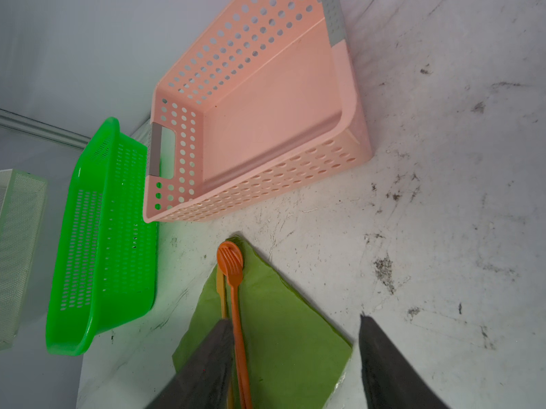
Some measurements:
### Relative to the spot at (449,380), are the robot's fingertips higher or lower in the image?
Higher

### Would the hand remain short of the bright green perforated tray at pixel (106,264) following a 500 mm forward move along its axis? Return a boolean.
False

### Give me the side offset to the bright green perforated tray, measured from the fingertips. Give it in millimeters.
274 mm to the left

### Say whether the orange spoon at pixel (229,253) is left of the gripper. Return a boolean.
True

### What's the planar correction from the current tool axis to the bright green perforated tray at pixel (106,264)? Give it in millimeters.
274 mm to the left and 150 mm down

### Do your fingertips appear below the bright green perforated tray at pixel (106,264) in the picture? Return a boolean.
True

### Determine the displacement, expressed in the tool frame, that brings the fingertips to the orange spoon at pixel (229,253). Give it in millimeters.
77 mm to the left, 101 mm down and 168 mm forward

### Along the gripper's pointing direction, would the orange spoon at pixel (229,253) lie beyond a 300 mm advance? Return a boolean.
False

